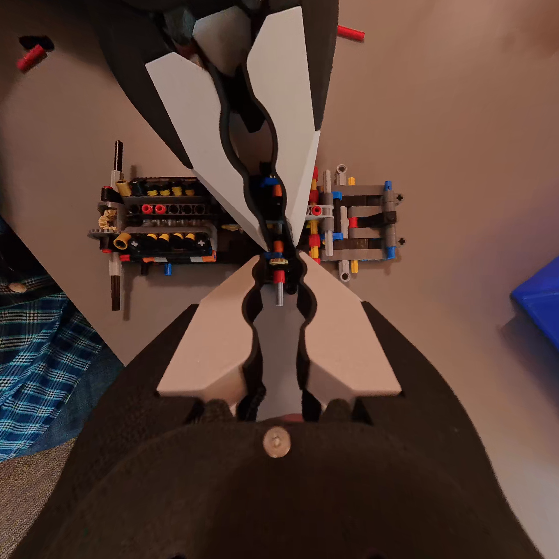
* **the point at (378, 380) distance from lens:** 2.6 in.
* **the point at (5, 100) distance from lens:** 7.3 in.
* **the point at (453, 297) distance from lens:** 7.0 in.
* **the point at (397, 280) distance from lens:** 7.0 in.
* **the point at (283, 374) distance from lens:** 6.6 in.
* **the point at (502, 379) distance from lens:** 6.8 in.
